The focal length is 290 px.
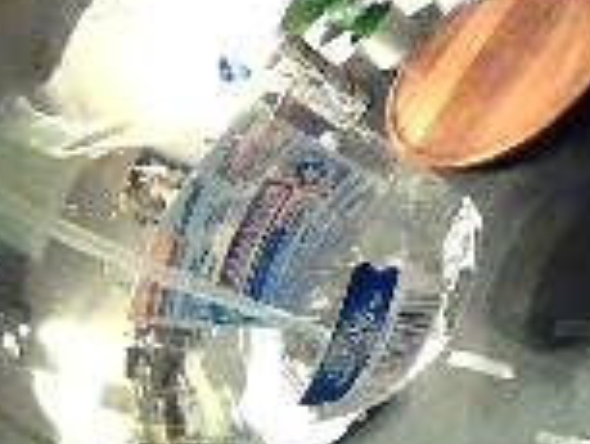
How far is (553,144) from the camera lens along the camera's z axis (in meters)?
0.148

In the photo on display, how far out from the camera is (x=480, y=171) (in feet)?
0.682

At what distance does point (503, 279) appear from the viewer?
0.165m

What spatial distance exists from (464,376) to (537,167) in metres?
0.168

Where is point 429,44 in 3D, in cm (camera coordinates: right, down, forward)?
(14.8, -22.1, 29.1)

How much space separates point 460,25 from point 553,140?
0.200 meters

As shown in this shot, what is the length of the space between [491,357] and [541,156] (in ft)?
0.511

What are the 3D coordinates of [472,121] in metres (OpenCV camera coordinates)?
(0.137, -0.081, 0.193)

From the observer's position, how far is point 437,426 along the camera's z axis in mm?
180

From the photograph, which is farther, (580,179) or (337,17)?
(337,17)

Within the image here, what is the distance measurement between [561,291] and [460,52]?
255 mm

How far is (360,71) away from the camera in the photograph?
1.818ft

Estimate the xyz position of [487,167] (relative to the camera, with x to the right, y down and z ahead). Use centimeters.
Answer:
(15.7, -4.4, 20.1)

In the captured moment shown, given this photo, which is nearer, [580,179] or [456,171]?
[580,179]

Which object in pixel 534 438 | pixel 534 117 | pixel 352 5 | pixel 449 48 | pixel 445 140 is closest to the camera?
pixel 534 438

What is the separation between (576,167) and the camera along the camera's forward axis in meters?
0.128

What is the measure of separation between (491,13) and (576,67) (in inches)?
6.09

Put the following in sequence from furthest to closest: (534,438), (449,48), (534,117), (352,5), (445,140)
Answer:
(352,5) > (449,48) > (445,140) > (534,117) > (534,438)

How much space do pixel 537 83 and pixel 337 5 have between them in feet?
0.871

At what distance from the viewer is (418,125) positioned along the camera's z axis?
25.7 cm

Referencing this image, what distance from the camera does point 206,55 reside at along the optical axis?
1051mm

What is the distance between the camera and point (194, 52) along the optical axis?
105.1 centimetres
